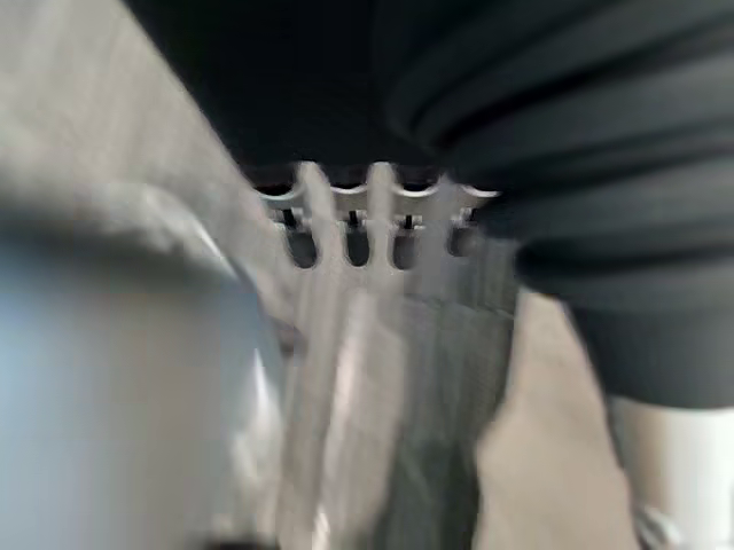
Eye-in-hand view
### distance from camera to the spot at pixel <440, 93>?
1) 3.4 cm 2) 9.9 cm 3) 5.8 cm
3)

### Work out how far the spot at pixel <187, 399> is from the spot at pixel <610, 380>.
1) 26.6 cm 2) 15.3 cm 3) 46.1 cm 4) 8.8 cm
2)

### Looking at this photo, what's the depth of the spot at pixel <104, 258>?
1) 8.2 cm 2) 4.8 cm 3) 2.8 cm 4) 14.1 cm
4)

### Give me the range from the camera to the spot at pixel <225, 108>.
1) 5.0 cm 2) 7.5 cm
2)

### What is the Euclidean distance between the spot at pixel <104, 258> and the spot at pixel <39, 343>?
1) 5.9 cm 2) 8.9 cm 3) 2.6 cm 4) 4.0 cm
4)

